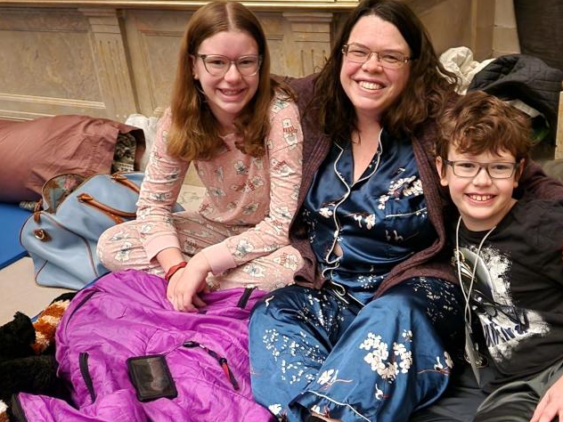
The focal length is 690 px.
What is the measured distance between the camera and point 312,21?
3.02m

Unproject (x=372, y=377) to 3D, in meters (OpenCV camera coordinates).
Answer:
(0.21, 0.38, 1.58)

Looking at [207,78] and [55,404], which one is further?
[207,78]

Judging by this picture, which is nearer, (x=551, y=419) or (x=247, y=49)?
(x=551, y=419)

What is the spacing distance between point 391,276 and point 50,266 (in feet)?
5.37

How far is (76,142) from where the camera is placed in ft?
11.0

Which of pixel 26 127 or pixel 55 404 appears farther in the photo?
pixel 26 127

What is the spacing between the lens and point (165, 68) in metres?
3.66

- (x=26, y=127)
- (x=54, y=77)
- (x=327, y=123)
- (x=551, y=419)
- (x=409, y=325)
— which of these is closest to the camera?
(x=551, y=419)

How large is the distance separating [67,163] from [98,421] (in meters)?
1.94

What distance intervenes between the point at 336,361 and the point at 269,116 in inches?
31.8

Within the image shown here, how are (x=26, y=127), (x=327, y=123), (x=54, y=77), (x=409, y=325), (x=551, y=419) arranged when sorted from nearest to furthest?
(x=551, y=419), (x=409, y=325), (x=327, y=123), (x=26, y=127), (x=54, y=77)

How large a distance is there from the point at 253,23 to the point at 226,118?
0.30 metres

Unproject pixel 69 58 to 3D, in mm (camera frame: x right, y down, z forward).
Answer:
(-1163, -843, 3979)

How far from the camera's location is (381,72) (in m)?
1.78

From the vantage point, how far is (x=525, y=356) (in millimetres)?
1535

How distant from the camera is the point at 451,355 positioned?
1.79m

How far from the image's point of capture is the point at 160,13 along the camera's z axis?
11.4 ft

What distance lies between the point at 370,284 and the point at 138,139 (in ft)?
6.35

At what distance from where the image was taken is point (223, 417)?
1744 millimetres

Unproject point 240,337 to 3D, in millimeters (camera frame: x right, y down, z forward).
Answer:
(-113, 363, 1984)

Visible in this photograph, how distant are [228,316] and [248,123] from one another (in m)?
0.58

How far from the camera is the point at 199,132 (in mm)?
2143
